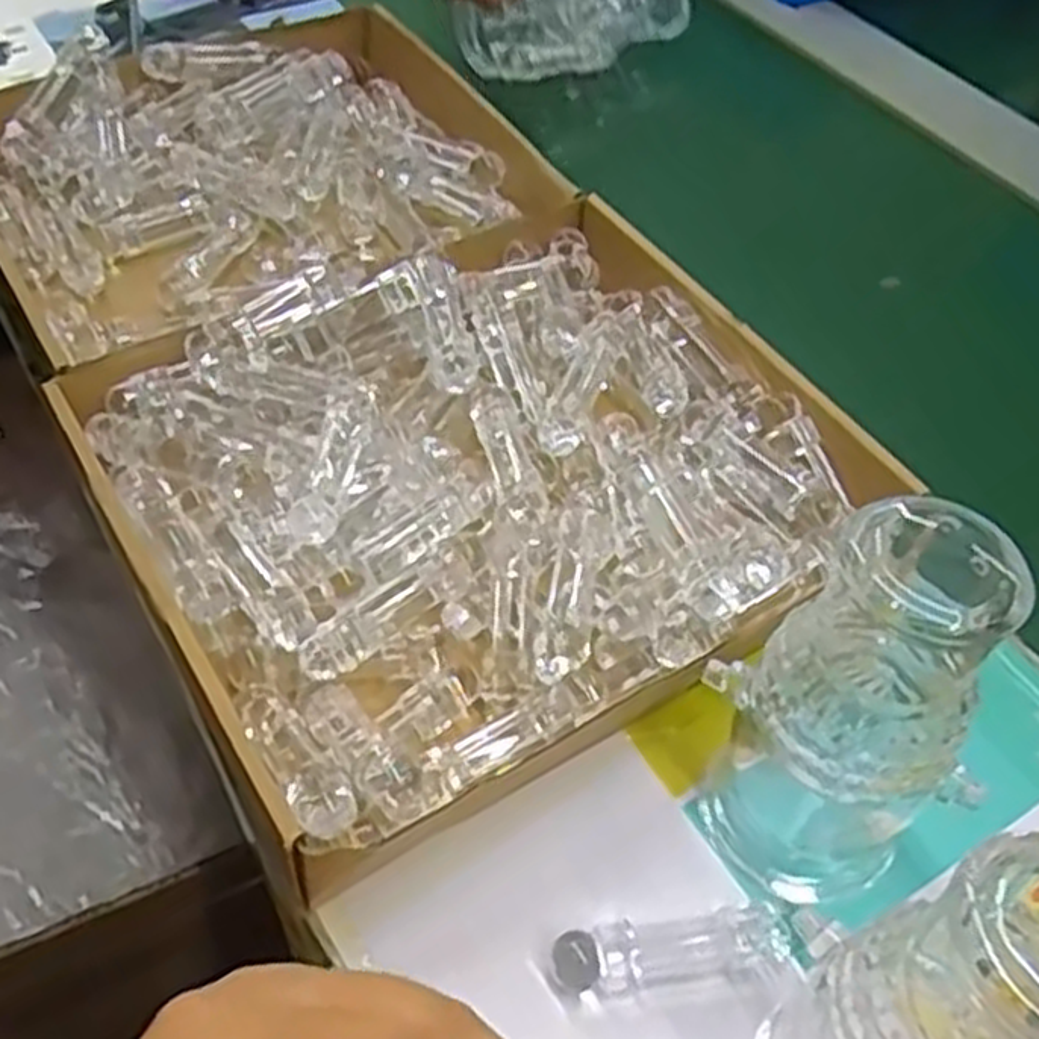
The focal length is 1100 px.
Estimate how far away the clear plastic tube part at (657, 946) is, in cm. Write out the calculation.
Edges: (548, 969), (793, 932)
True size ≈ 9.1 cm
Size in the image = √((793 - 548)² + (969 - 932)²) = 248 px
Distance from the camera = focal length × true size / size in the image = 1100 × 9.1 / 248 = 40.4 cm
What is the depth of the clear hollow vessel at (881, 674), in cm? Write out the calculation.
Edges: (977, 512), (735, 876)
True size ≈ 15.3 cm
Size in the image = √((977 - 735)² + (876 - 512)²) = 437 px
Distance from the camera = focal length × true size / size in the image = 1100 × 15.3 / 437 = 38.5 cm
